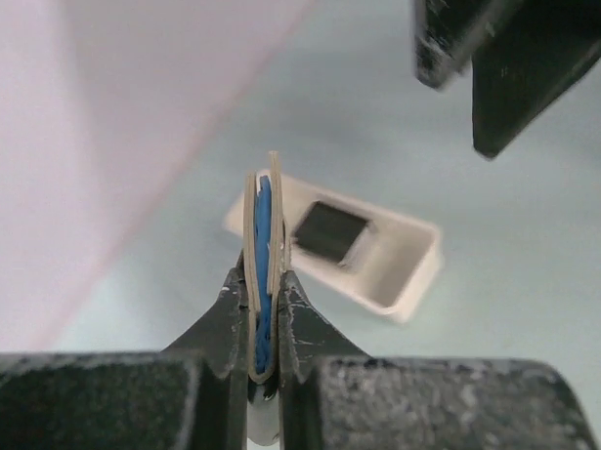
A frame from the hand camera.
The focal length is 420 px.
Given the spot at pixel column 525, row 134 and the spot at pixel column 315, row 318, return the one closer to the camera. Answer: The spot at pixel column 315, row 318
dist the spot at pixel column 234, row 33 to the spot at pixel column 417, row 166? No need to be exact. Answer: 45 cm
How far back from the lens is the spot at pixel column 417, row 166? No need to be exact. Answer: 52 cm
